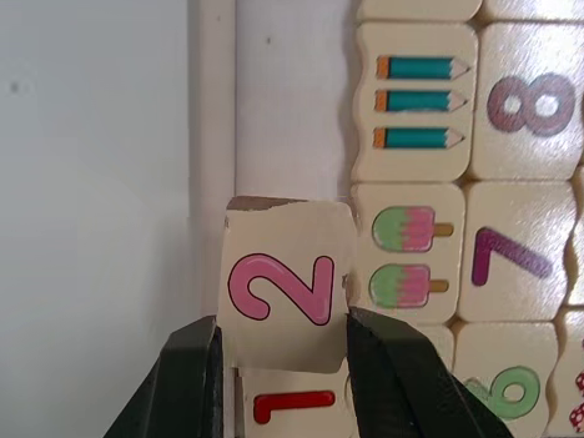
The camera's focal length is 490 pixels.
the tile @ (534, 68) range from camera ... 4.5 inches
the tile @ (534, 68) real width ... 1.0 inches
